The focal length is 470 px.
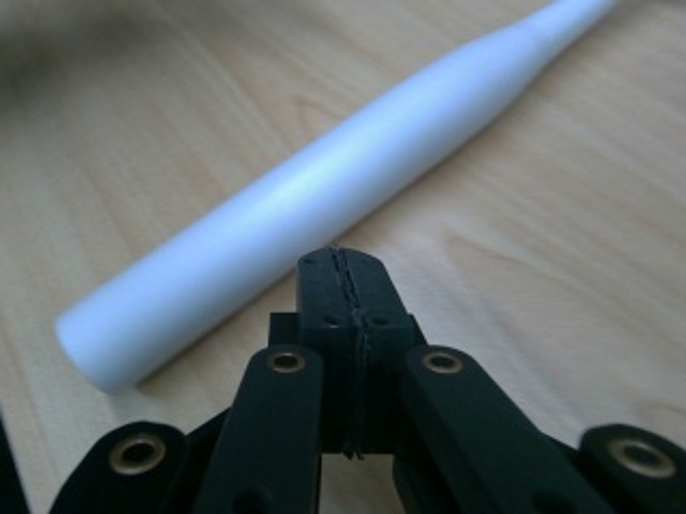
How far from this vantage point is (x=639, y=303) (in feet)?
0.381

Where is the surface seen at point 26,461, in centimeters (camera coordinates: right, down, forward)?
(-8.3, 5.4, 11.3)

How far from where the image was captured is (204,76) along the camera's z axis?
17.1 centimetres

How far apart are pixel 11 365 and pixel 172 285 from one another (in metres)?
0.060

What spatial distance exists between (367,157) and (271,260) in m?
0.037

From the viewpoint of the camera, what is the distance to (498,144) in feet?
0.464

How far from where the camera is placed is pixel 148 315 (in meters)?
0.111

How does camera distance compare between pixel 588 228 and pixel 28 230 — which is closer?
pixel 588 228

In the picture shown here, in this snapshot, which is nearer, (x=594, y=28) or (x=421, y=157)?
(x=421, y=157)

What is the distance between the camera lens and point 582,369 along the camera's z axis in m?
0.111

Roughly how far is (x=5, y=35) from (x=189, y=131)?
13.0 cm

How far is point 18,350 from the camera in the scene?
5.05 inches

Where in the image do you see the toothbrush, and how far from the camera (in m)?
(316, 193), 0.121 m

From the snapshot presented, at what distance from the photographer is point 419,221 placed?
13.2cm

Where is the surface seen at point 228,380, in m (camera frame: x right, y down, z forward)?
(-0.030, 0.032, 0.118)

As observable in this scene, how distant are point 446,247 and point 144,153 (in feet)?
0.351

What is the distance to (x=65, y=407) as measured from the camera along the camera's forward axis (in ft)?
0.390
